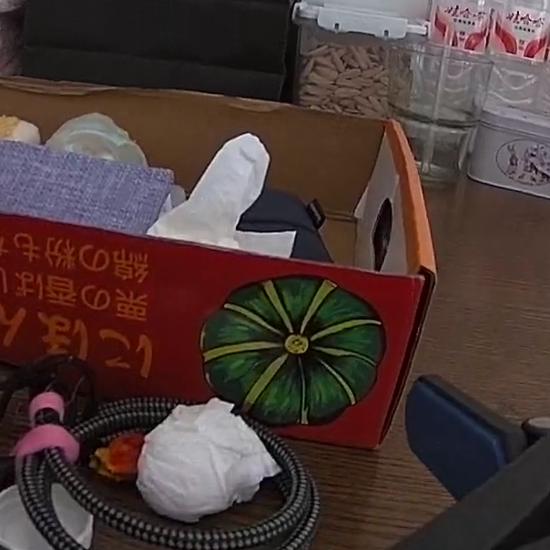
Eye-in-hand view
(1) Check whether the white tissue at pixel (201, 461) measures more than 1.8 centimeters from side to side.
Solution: yes
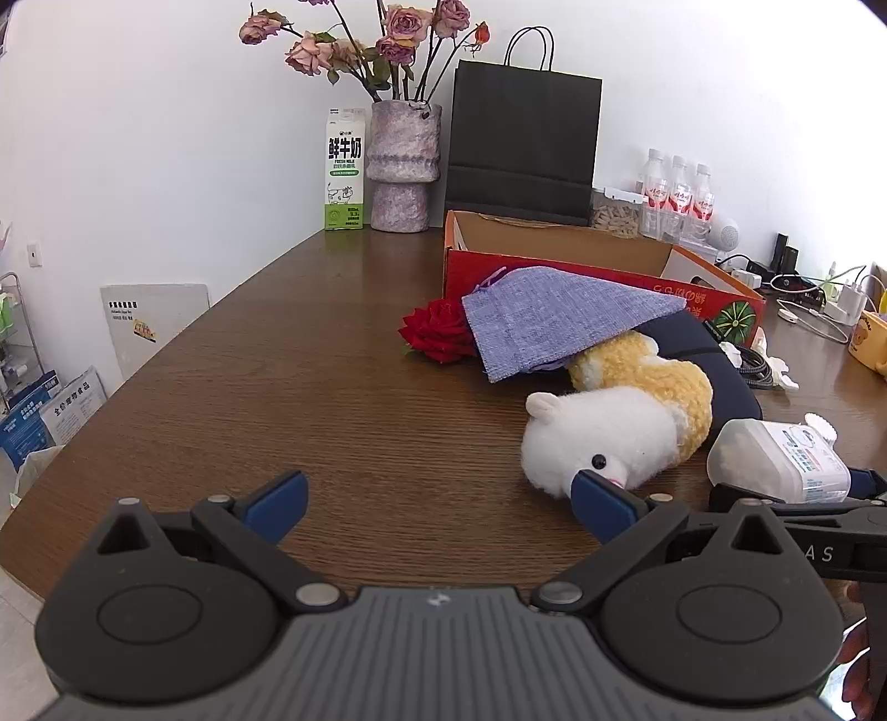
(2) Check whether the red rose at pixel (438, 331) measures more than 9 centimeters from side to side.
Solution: no
